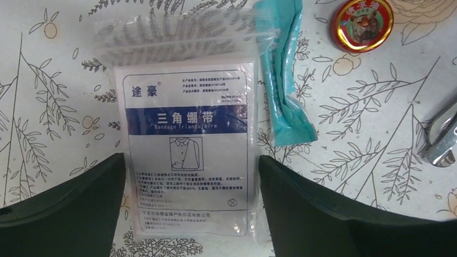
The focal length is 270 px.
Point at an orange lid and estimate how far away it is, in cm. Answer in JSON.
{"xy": [362, 23], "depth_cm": 12.4}
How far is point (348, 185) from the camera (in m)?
0.149
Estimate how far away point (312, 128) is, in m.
0.132
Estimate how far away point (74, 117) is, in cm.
16.3
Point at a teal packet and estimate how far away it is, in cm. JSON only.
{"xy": [293, 128], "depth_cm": 13.8}
